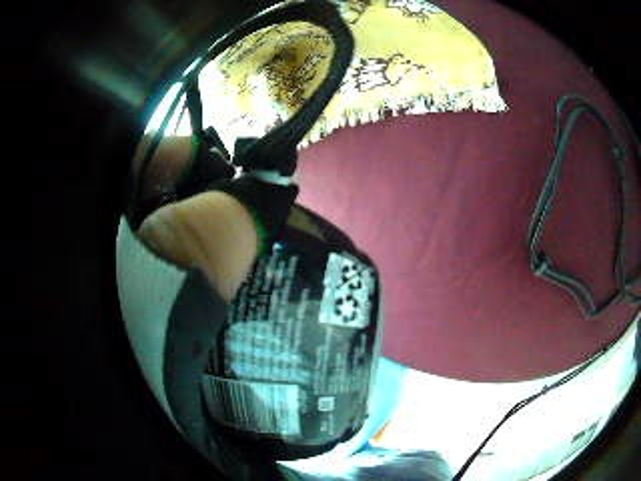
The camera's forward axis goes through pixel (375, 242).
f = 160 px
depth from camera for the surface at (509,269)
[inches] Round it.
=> 4 in
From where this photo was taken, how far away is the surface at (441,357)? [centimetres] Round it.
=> 17 cm
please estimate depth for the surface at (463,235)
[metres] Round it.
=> 0.10 m
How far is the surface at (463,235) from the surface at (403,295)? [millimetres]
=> 89 mm
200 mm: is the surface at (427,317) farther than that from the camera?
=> No
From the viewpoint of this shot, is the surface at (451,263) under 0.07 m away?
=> No
